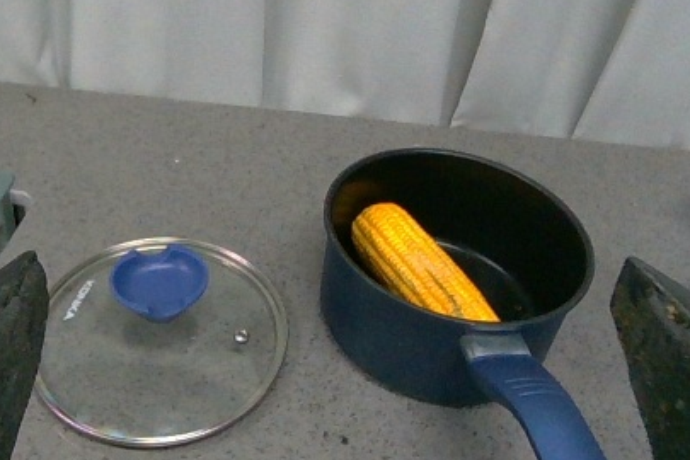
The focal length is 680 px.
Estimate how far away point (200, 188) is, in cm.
59.8
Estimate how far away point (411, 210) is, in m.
0.527
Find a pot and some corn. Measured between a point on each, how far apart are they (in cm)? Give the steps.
Pot: at (503, 227), depth: about 50.5 cm
Corn: at (411, 266), depth: about 43.9 cm
Offset in the image plane: about 8.5 cm
Depth offset = 50.5 - 43.9 = 6.6 cm
Straight-line distance = sqrt(offset in the image plane^2 + depth offset^2) = sqrt(8.5^2 + 6.6^2) = 10.8 cm
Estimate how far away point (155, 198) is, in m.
0.583
